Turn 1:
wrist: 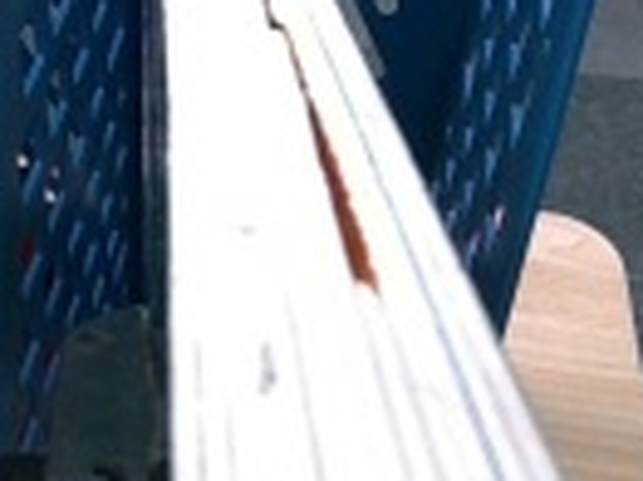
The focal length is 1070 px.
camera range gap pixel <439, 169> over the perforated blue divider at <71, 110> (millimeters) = 73
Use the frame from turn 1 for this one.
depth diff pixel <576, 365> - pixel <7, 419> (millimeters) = 184
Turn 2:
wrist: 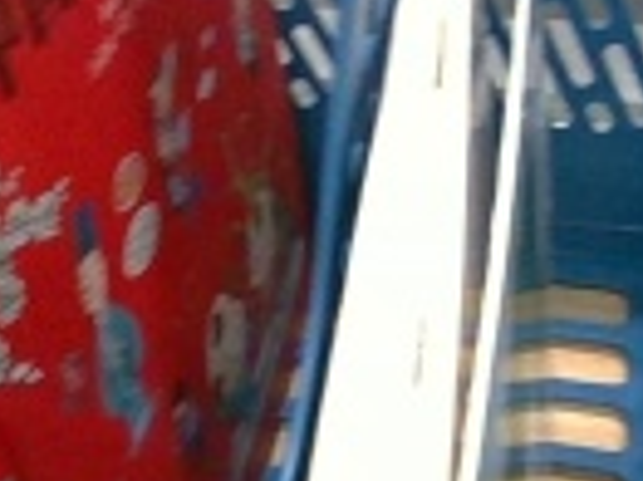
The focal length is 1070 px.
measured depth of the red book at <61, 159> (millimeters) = 162
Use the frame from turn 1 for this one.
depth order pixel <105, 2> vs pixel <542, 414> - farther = pixel <542, 414>
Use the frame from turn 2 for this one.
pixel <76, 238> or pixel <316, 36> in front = pixel <76, 238>
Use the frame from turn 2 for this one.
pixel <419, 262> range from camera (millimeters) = 151
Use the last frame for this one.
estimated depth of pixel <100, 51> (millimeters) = 177
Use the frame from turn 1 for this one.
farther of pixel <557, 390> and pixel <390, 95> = pixel <557, 390>
